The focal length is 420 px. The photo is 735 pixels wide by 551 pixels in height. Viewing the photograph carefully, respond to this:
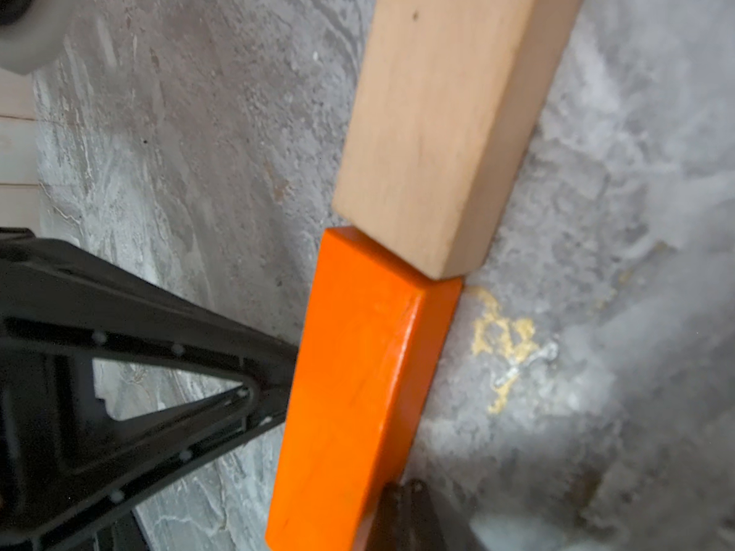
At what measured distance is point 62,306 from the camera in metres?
0.094

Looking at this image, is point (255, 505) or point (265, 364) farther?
point (255, 505)

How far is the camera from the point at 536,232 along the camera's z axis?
0.068 meters

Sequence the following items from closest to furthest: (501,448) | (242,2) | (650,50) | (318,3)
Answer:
(650,50), (501,448), (318,3), (242,2)

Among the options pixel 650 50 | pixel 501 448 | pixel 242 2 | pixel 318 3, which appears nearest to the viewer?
pixel 650 50

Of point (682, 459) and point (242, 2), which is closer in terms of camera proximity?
point (682, 459)

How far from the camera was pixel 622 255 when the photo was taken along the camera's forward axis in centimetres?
5.9

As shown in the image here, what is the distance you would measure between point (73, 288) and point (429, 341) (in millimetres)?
78

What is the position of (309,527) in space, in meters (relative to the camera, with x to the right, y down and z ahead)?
(-0.013, 0.055, 0.099)

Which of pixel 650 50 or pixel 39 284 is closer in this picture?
pixel 650 50

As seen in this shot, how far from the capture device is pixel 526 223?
6.9cm

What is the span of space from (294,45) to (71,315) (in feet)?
0.258

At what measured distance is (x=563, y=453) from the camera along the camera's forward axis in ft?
0.227

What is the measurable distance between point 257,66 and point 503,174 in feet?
0.290

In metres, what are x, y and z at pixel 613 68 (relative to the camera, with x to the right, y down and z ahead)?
(0.036, -0.028, 0.057)

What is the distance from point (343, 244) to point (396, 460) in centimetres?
4.5

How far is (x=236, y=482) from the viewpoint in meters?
0.165

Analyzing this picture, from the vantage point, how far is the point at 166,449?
10.6 centimetres

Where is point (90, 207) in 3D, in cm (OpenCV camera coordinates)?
(-16.5, -3.9, 26.7)

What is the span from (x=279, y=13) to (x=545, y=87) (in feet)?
0.266

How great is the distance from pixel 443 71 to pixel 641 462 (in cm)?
6.4

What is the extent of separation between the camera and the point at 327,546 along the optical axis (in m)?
0.095

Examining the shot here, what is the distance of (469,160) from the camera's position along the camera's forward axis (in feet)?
0.197
